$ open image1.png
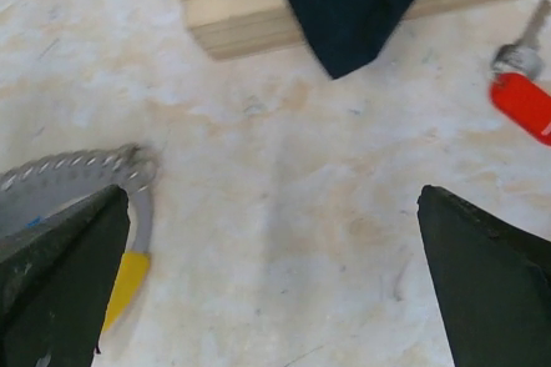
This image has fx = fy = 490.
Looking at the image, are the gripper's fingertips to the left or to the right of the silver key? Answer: left
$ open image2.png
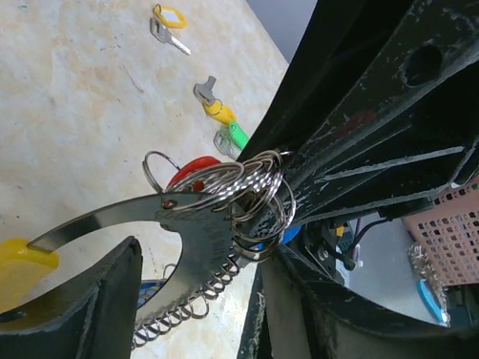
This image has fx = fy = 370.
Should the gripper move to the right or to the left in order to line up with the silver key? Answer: left
